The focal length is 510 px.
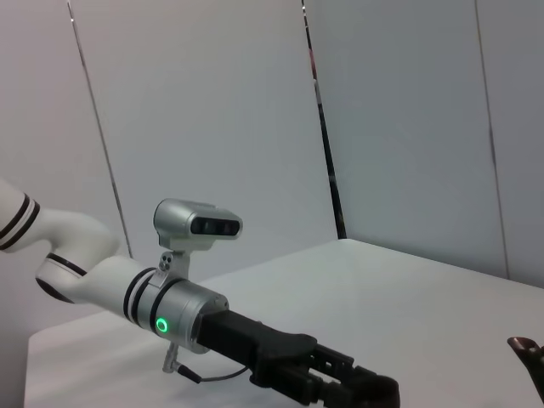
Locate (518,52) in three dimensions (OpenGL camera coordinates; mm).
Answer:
(279, 178, -603)

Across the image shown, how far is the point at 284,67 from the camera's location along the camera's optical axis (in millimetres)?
947

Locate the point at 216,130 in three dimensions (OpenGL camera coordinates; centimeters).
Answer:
(-10.8, 13.2, -90.5)

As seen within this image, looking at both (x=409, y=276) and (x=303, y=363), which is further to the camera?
(x=409, y=276)

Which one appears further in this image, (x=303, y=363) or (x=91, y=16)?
(x=91, y=16)

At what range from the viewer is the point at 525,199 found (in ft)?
2.13

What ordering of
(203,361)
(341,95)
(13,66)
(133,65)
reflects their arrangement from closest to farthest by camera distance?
(203,361) < (13,66) < (133,65) < (341,95)

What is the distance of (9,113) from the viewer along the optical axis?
30.25 inches

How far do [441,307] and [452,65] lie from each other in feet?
1.05

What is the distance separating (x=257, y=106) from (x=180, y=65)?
153mm

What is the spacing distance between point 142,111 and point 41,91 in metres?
0.15

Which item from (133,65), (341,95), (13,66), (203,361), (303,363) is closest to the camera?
(303,363)

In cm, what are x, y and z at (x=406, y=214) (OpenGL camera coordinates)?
(21.6, -1.6, -86.4)

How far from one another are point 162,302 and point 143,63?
49.0 centimetres

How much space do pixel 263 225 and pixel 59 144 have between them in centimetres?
37.6

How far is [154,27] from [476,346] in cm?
66.6

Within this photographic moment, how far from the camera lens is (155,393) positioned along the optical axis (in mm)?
551

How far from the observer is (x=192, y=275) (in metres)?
0.92

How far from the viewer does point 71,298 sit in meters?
0.52

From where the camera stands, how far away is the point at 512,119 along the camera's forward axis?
2.081ft

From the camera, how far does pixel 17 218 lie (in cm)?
51.1

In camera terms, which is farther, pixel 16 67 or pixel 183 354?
pixel 16 67

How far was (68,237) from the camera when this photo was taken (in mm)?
535
